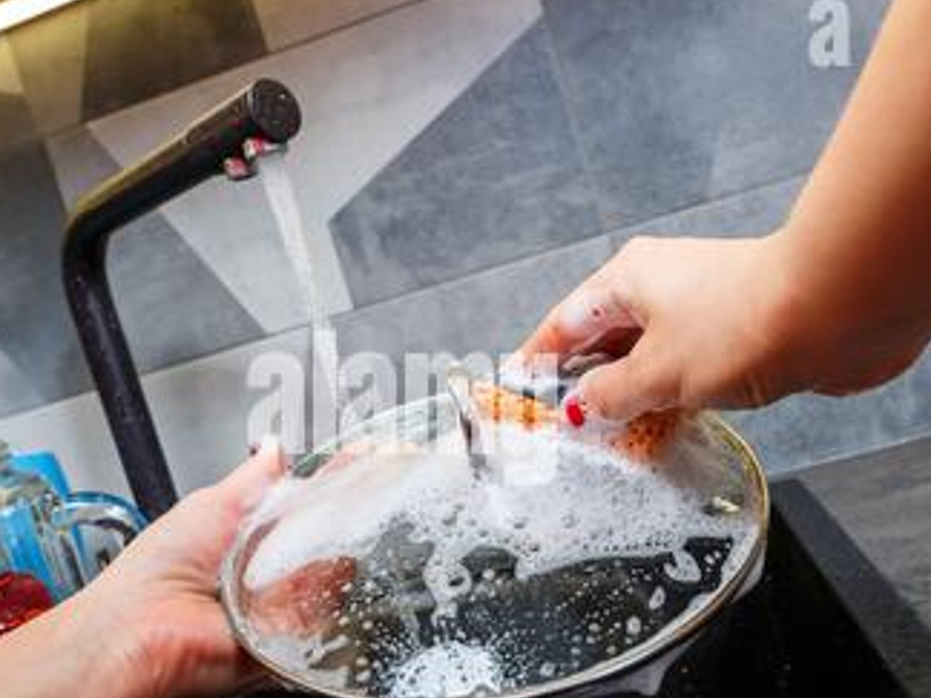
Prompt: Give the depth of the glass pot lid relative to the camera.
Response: ~54.7 centimetres.

